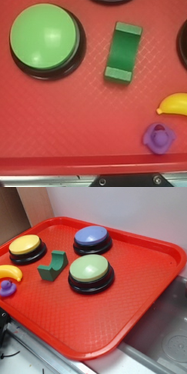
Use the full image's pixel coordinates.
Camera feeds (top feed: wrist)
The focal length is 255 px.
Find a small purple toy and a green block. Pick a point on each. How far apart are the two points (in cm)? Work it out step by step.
Small purple toy: pixel (159, 138), depth ≈ 27.0 cm
Green block: pixel (124, 52), depth ≈ 28.6 cm
Difference across the image ≈ 10.1 cm
Depth difference = 28.6 - 27.0 = 1.6 cm
Straight-line distance = √(difference across the image² + depth difference²) = √(10.1² + 1.6²) = 10.2 cm
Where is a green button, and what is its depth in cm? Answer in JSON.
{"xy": [43, 37], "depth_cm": 26.4}
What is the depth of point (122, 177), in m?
0.28
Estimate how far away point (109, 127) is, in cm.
29.3
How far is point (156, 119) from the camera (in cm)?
29.5
